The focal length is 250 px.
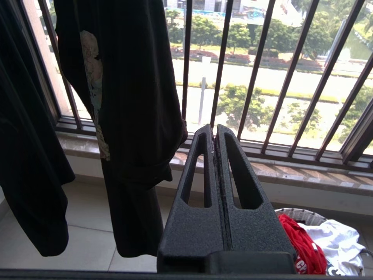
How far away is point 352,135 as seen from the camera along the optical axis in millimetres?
1151

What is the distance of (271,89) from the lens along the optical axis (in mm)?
1045

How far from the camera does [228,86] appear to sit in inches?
42.23

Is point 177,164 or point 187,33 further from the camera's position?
point 177,164

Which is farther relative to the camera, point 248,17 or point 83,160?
point 83,160

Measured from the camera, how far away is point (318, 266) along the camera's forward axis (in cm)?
76.5

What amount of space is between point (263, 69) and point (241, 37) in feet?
0.507

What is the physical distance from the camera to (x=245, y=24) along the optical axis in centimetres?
89.0

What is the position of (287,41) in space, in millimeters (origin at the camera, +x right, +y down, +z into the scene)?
(364, -354, 903)

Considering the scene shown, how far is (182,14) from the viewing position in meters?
0.908

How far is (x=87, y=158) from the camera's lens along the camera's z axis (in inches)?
53.06

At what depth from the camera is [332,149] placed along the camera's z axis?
1.227 m

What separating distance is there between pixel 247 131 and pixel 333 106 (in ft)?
1.244

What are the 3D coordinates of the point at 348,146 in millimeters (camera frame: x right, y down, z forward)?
(769, 28, 1175)

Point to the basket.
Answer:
(299, 213)

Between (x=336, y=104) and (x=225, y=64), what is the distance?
496 millimetres

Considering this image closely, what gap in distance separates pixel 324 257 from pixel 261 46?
0.747m

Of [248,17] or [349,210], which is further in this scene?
[349,210]
